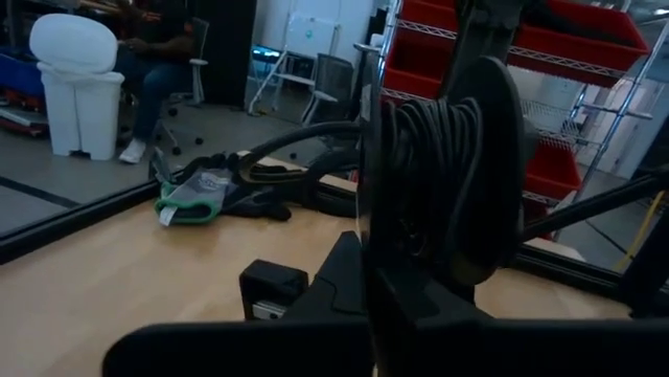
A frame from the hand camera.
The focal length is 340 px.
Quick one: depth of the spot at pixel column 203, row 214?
43.5 centimetres
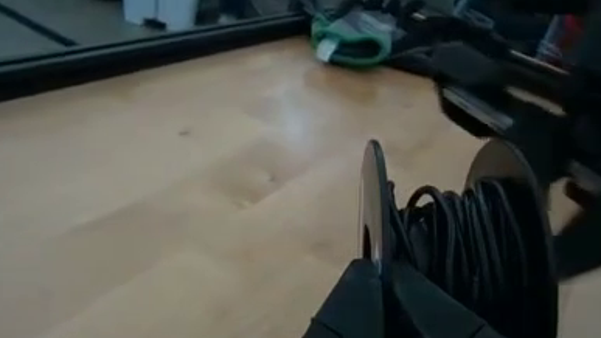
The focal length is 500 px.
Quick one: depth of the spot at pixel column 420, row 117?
44.7 centimetres
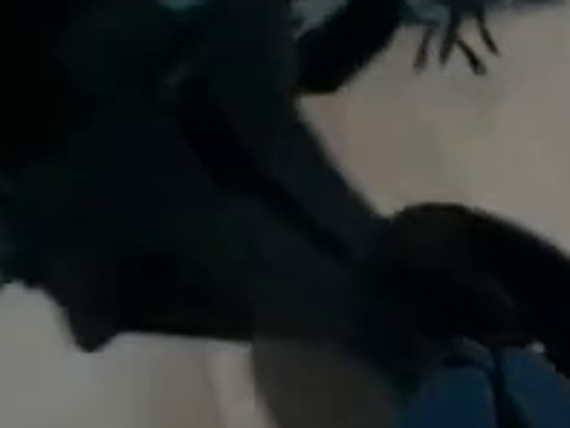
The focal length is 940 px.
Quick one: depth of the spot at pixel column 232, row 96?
18.7 centimetres
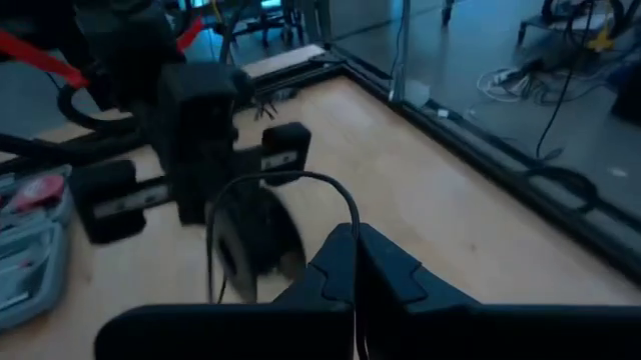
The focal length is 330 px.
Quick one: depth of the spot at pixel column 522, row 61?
220.3 centimetres
